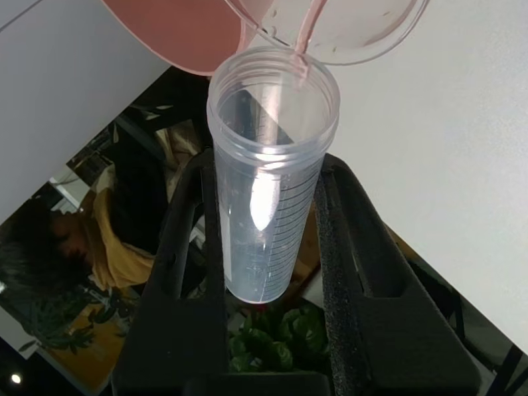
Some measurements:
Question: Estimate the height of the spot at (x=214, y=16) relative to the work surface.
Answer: 45 millimeters

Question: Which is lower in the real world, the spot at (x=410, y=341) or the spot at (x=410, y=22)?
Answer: the spot at (x=410, y=22)

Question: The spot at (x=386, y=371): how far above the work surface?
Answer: 178 millimeters

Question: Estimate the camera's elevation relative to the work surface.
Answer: 193 millimeters

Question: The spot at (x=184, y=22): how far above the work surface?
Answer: 58 millimeters

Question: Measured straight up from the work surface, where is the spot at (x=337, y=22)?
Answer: 0 millimeters

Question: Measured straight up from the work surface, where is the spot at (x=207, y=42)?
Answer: 62 millimeters

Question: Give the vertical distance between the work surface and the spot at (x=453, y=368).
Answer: 171 millimeters

